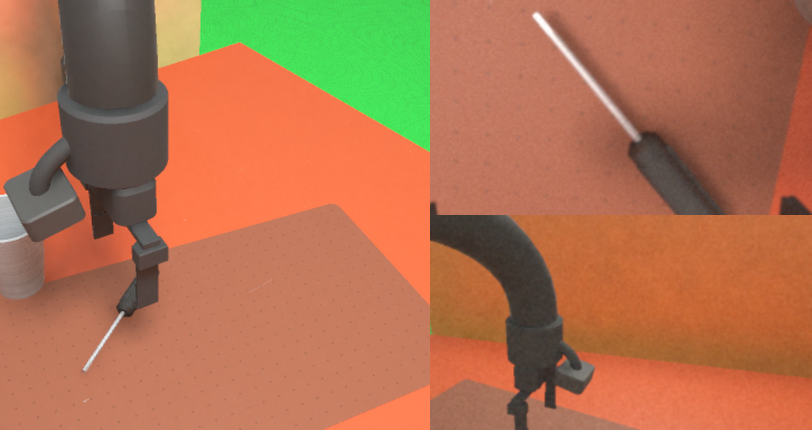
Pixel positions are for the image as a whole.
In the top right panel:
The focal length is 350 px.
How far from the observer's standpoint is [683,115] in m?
0.168

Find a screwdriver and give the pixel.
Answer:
(658, 163)

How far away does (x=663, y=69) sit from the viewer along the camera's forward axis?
0.162 m

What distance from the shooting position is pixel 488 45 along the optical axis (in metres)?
0.158

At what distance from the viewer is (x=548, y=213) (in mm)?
178
